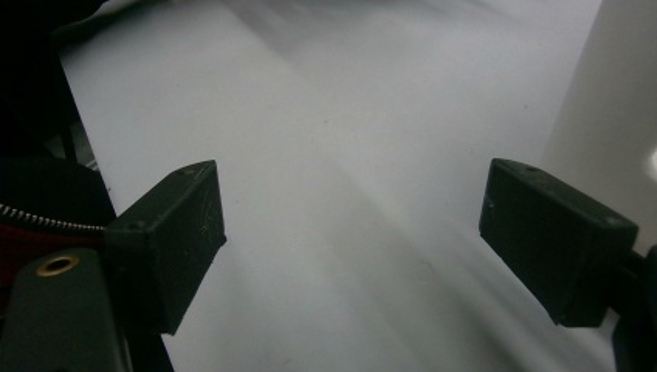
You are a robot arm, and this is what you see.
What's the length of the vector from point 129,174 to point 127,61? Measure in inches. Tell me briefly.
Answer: About 4.9 in.
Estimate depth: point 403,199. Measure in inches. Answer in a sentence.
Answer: Point 403,199 sits about 5.7 in away.
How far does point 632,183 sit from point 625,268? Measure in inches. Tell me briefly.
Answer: Close to 2.5 in.
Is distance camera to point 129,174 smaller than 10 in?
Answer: Yes.
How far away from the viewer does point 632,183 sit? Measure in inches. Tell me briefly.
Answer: Depth: 4.3 in.
